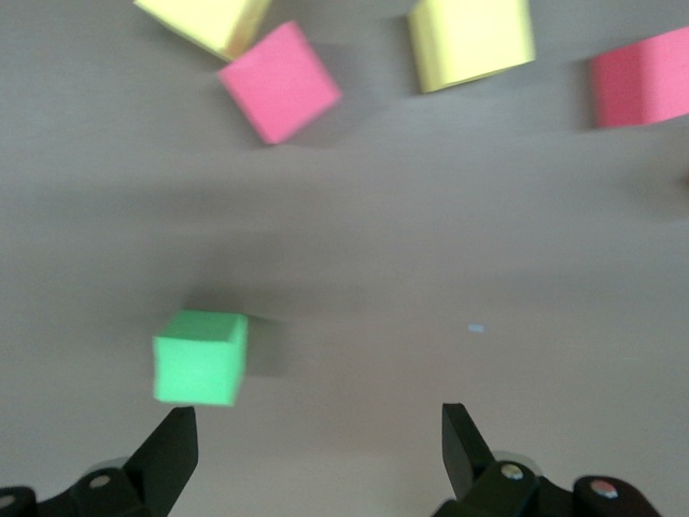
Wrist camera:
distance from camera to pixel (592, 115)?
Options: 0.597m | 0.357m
0.357m

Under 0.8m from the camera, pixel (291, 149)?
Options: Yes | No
Yes

